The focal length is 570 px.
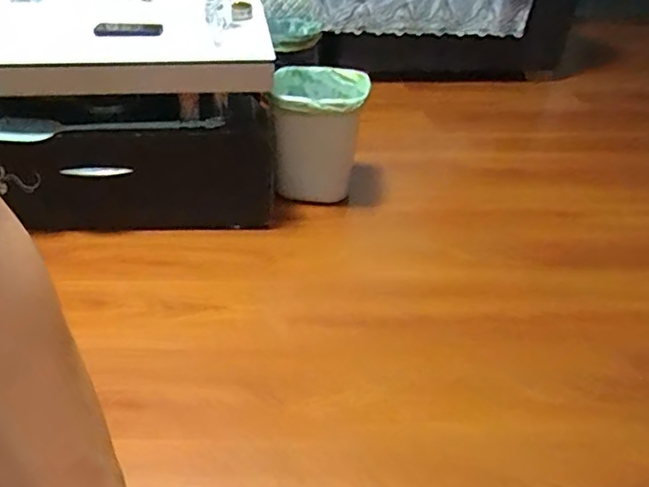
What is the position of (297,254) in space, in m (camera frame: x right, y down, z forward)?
(-0.071, 0.024, 1.332)

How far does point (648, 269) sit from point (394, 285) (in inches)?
22.47

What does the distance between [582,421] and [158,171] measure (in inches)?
37.64

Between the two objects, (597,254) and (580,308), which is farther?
(597,254)

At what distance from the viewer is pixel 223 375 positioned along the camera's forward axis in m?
1.013

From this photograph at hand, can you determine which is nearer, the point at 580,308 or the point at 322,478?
the point at 322,478

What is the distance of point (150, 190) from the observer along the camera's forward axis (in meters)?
1.300

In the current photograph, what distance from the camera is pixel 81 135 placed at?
50.27 inches

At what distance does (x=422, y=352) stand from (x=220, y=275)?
0.444 m

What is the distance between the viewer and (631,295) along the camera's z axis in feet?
4.400

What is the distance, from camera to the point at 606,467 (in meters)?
0.955

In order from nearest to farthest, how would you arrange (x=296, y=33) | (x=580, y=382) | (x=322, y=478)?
(x=322, y=478) < (x=580, y=382) < (x=296, y=33)

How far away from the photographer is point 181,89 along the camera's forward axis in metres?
1.214

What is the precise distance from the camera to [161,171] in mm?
1291

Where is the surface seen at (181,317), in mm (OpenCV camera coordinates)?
(-295, 151, 1137)

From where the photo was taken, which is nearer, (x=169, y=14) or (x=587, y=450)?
(x=587, y=450)

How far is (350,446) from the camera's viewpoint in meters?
0.899

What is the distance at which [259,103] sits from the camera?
1400 mm

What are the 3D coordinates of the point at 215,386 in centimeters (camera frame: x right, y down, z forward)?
(-19.5, 25.0, 98.5)

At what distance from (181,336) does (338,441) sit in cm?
37.5

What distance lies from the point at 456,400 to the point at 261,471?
13.98 inches

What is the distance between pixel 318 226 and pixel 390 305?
1.082ft

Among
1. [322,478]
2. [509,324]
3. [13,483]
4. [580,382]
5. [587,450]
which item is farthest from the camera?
[509,324]
